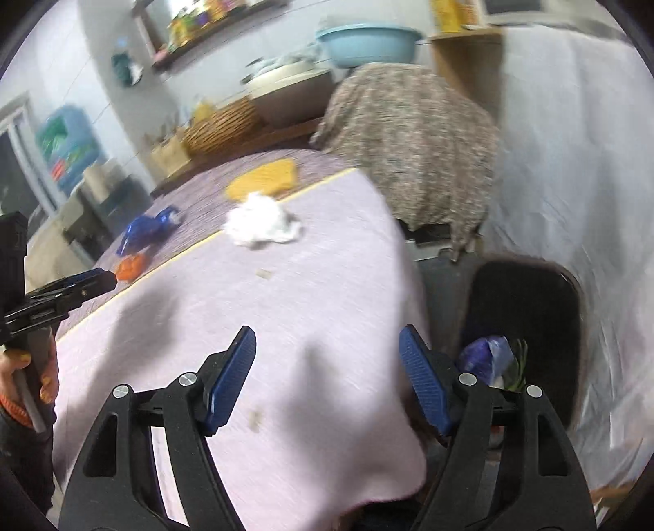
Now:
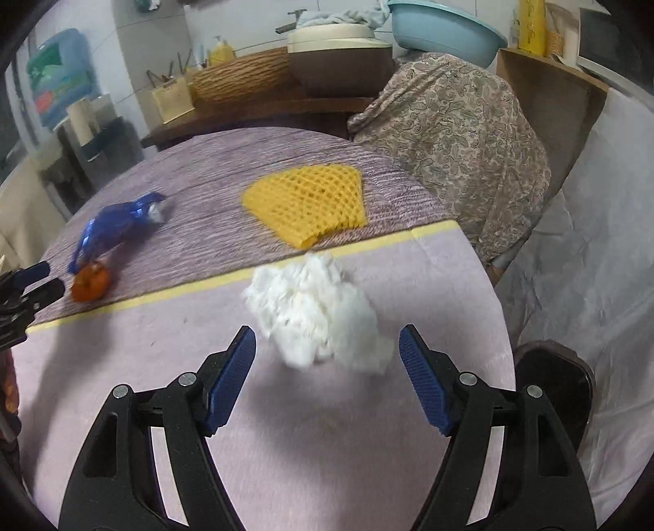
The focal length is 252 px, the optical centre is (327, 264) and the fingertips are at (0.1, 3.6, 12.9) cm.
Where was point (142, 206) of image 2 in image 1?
[164, 214]
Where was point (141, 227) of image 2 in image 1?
[165, 229]
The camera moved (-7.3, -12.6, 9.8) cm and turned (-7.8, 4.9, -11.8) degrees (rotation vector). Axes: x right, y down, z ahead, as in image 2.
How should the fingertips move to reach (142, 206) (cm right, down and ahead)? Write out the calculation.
Match in image 1: (164, 214)
Lens distortion: too large to triangulate
Estimated depth: about 22.2 cm
Right of the camera: about -20.9 cm
Down from the camera: about -6.5 cm
From the fingertips = (right, down, depth) - fingertips = (-20.9, -6.5, 22.2) - (0.1, 3.6, 12.9) = (-21.0, -10.1, 9.3) cm
Between the fingers? no
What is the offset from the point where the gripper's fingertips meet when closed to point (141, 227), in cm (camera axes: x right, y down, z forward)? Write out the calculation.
Match in image 1: (165, 229)
Lens distortion: too large to triangulate
Estimated depth: about 22.8 cm
Right of the camera: about -21.2 cm
Down from the camera: about -4.2 cm
From the fingertips = (right, down, depth) - fingertips = (-21.2, -4.2, 22.8) - (0.1, 3.6, 12.9) = (-21.3, -7.8, 9.9) cm
Between the fingers? no
